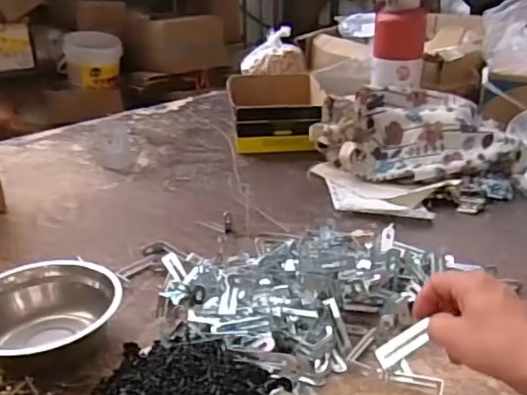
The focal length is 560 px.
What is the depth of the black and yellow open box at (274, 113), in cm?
116.5
